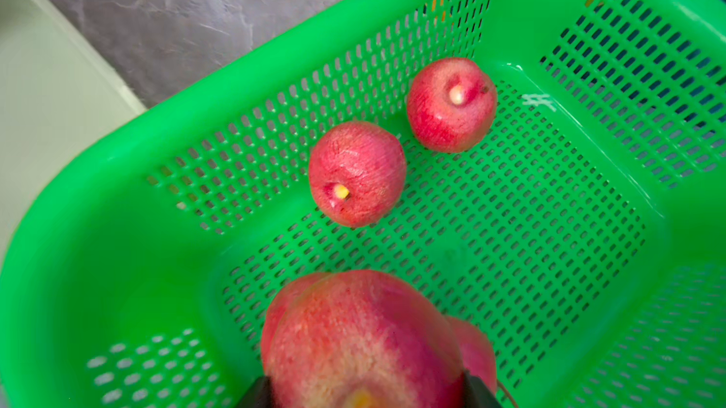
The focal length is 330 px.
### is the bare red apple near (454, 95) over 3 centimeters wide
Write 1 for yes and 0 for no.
1

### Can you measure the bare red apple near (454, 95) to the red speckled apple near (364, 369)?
about 17.4 centimeters

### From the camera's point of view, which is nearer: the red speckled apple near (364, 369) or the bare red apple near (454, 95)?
the red speckled apple

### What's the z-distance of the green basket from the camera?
about 24.6 centimeters

